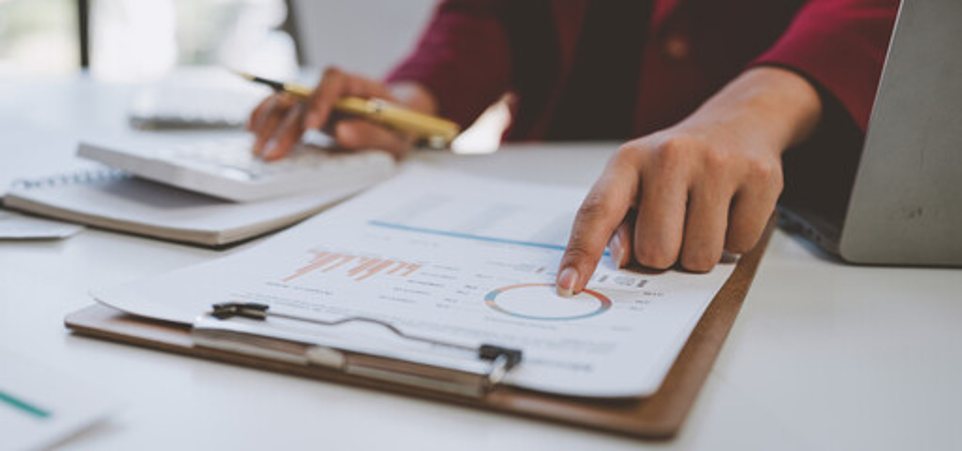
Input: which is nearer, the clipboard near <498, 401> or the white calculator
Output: The clipboard
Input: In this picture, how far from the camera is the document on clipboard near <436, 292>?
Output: 45 cm
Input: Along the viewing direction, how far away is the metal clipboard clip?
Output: 40 cm
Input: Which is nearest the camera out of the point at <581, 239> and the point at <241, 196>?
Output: The point at <581, 239>
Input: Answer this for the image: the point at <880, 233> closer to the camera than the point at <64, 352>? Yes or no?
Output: No
